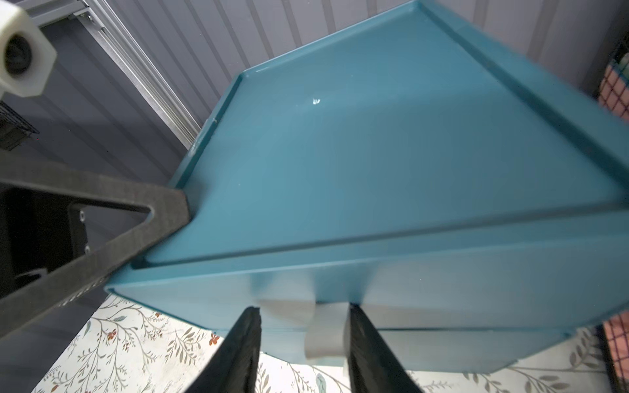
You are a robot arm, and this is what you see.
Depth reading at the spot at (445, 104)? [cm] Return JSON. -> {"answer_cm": 9.4}
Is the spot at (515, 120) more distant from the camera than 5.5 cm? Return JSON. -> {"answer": true}
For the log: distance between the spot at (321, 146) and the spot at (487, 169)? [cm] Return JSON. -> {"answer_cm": 6.4}
